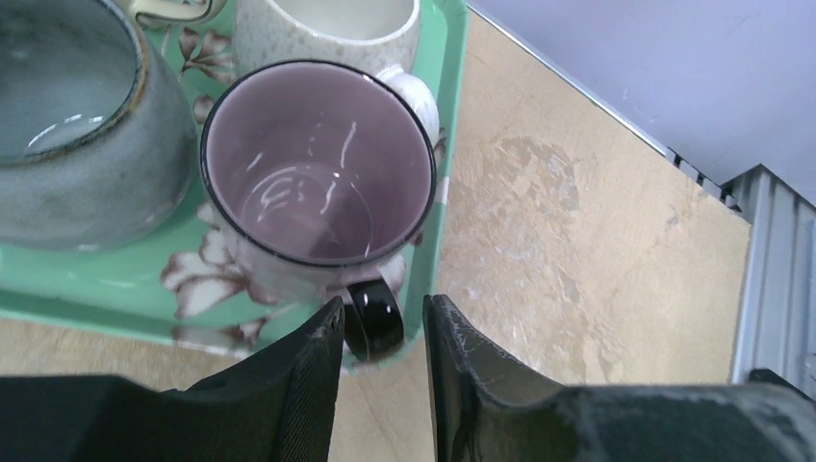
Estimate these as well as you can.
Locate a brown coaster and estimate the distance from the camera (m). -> No brown coaster in this image.
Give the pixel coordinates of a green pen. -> Not in the image.
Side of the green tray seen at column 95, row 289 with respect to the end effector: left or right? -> left
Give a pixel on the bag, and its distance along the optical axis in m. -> Not found.
